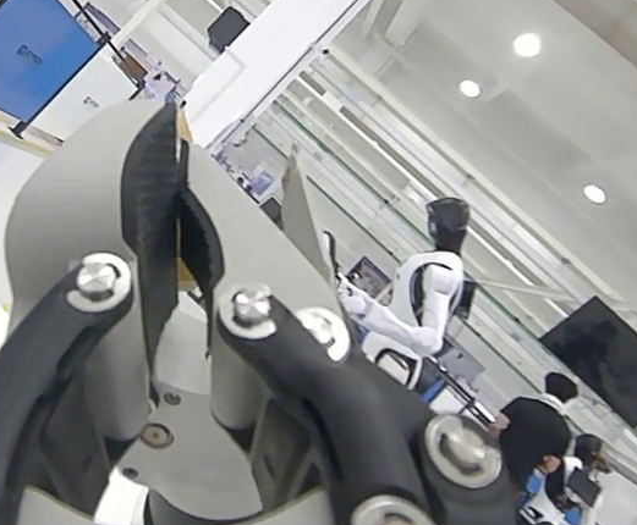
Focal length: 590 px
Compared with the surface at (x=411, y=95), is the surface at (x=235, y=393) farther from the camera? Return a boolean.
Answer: false
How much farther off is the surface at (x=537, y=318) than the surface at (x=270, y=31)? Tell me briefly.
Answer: By about 1.64m.
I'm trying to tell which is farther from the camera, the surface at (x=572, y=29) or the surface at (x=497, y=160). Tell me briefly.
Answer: The surface at (x=497, y=160).
